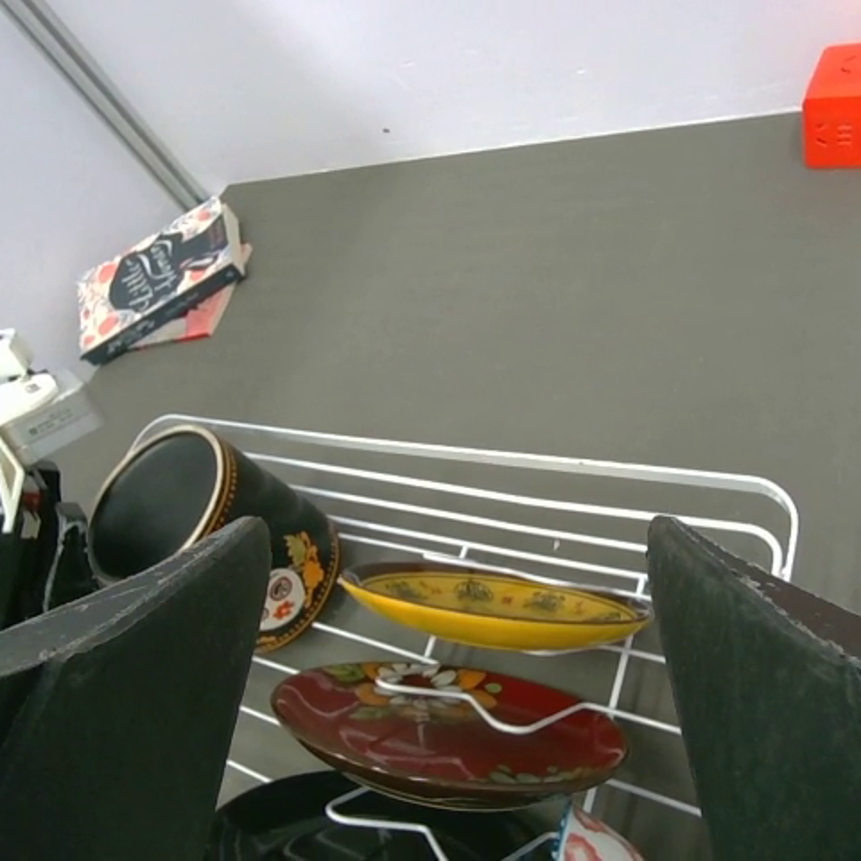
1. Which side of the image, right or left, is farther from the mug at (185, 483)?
Right
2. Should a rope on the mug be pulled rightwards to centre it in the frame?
Yes
